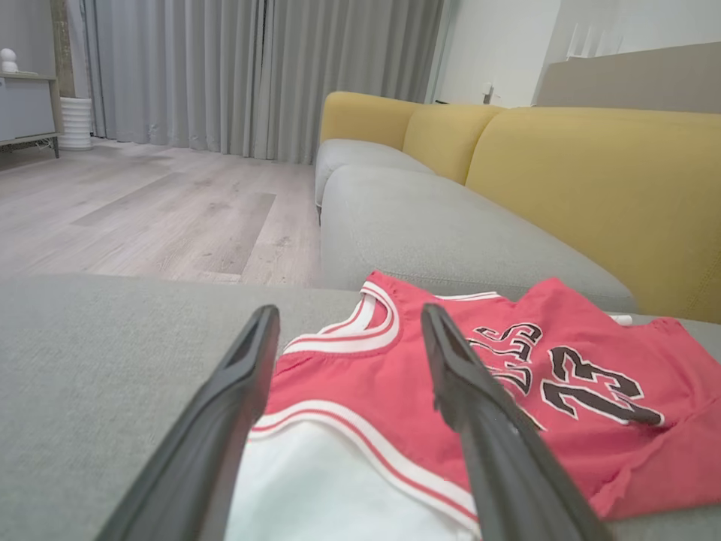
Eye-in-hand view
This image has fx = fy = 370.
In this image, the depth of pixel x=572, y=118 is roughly 1.1 m.
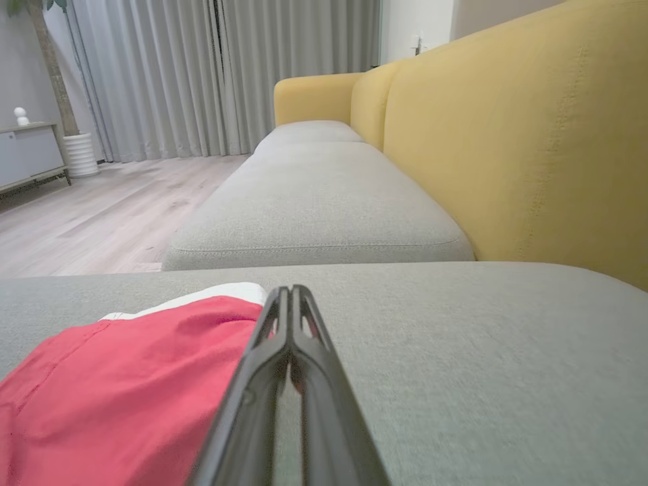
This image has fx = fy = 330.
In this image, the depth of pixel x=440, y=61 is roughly 0.9 m.
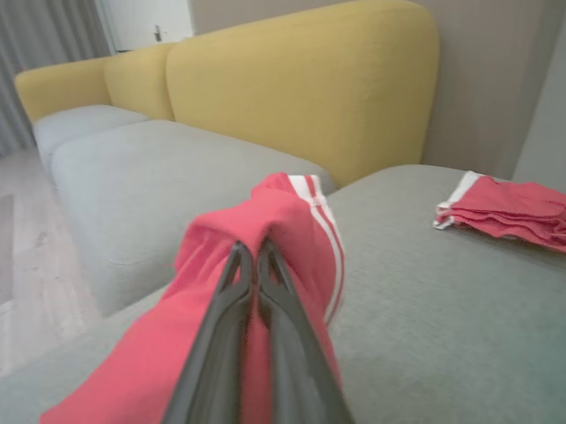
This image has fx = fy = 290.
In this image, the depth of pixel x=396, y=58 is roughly 0.7 m.
